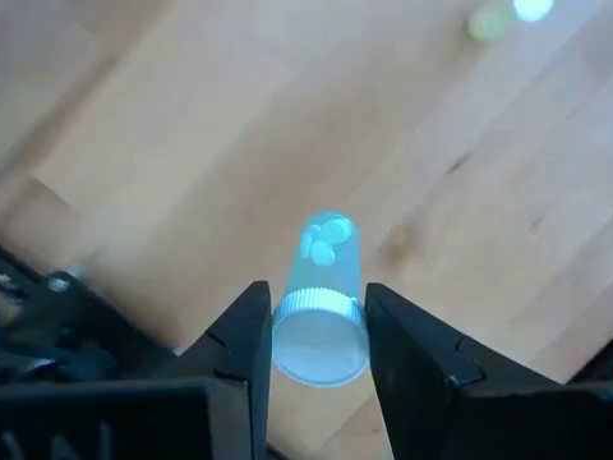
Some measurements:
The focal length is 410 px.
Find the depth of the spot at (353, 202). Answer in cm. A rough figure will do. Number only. 34
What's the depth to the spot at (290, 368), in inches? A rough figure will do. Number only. 4
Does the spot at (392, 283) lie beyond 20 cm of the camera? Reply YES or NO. YES
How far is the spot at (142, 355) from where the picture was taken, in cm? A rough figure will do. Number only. 31
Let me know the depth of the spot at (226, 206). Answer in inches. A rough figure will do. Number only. 13
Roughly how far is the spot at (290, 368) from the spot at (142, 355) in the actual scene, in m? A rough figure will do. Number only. 0.25
